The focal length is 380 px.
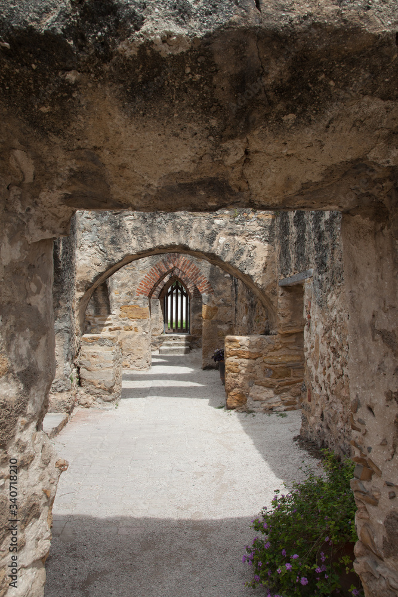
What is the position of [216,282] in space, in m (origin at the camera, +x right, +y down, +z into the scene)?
(0.49, -0.45, 10.30)

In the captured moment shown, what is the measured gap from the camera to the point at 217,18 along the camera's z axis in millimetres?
1001

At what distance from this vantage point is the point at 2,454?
4.04 ft

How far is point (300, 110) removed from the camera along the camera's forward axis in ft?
3.74

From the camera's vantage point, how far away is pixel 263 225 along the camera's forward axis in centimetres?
618

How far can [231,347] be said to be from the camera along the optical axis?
5.75 meters

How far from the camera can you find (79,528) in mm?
2764

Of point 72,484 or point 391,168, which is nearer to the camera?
point 391,168

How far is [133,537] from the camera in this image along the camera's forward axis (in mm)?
2670

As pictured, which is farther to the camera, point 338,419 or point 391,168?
point 338,419

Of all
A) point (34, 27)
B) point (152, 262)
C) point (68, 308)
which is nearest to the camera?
point (34, 27)

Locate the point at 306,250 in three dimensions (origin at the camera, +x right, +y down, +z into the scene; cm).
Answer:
(128, -57, 448)

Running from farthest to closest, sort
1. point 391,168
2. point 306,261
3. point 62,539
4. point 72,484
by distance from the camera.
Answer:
point 306,261
point 72,484
point 62,539
point 391,168

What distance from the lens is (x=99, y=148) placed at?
1.23m

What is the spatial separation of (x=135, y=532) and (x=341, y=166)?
2746mm

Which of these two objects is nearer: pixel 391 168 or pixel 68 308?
pixel 391 168

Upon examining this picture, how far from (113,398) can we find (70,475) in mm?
2571

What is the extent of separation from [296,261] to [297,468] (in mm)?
2524

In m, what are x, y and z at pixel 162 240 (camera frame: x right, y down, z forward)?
(-0.60, -0.94, 6.16)

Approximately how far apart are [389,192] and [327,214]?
91.1 inches

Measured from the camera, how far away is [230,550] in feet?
8.24

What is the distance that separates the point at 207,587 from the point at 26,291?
6.54ft

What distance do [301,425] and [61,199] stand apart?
4.36m
